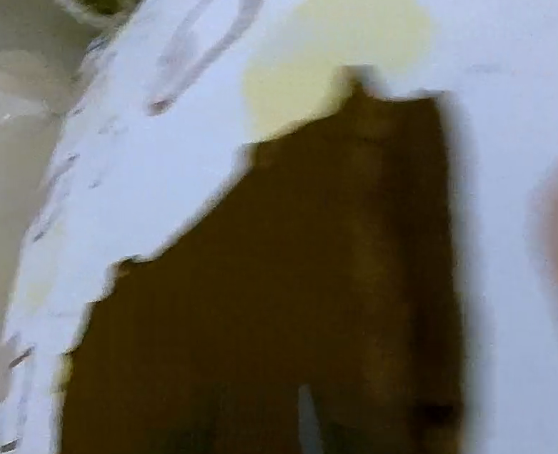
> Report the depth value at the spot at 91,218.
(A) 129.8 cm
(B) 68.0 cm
B
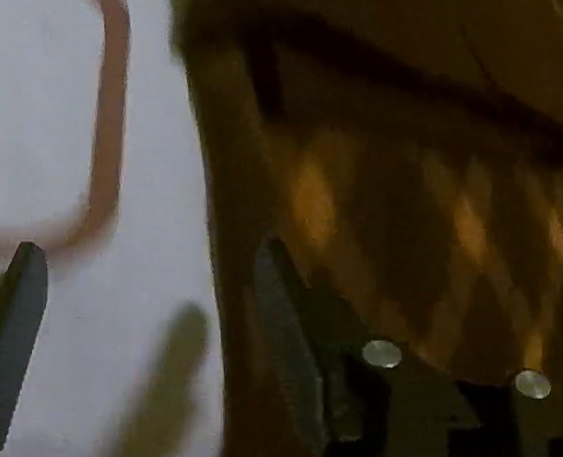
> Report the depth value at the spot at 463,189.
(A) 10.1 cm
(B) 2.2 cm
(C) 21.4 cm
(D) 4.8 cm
C
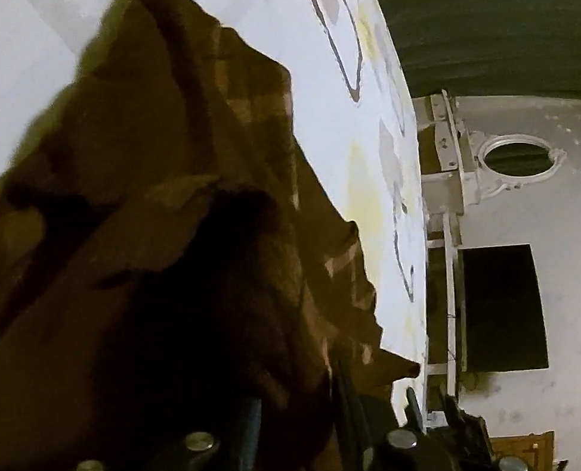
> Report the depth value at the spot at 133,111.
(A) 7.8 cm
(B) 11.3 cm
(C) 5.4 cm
B
